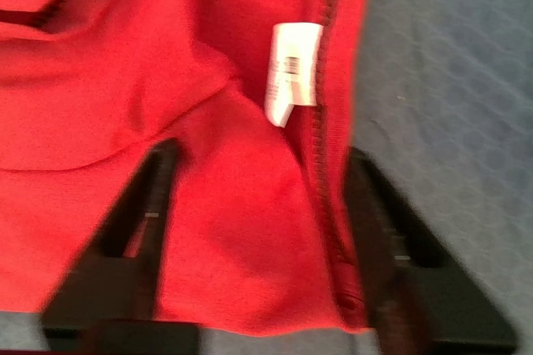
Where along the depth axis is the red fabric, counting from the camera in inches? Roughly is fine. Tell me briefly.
Around 5 in.
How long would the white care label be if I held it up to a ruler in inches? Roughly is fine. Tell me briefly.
About 1 in.
